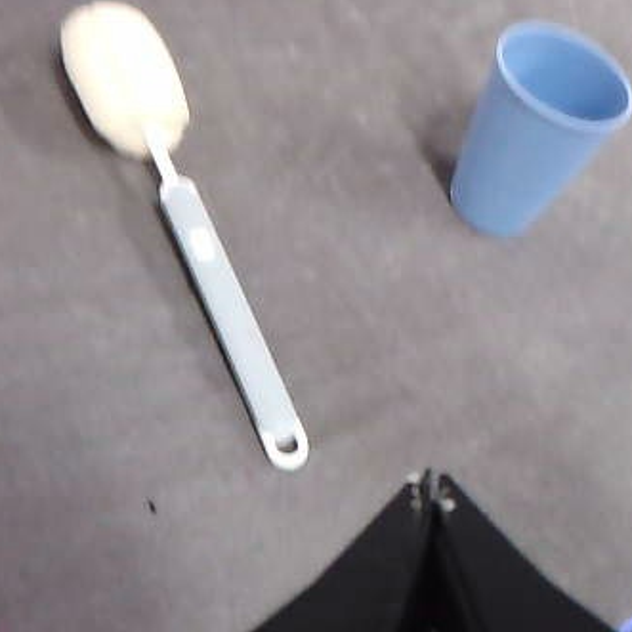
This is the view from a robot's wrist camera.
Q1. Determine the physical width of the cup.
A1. roughly 0.070 m

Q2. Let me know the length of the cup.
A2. roughly 0.121 m

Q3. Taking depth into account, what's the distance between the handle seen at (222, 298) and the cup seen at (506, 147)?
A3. roughly 0.171 m

